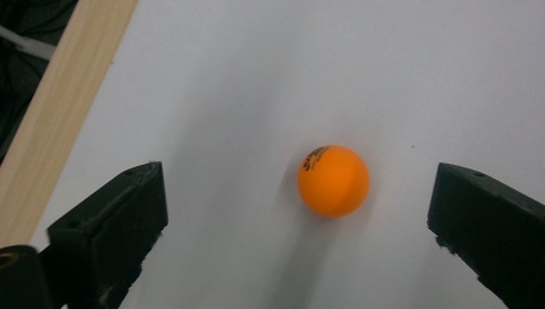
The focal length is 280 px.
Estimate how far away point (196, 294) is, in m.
0.190
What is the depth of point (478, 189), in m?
0.065
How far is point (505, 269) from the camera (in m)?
0.060
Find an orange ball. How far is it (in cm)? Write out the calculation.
Location: (333, 173)
Opposite edges: (298, 181), (369, 181)
Apparent size = 369 - 298 = 71 px
Physical size ~ 3.8 cm
Distance = focal length * physical size / apparent size = 280 * 3.8 / 71 = 15.0 cm
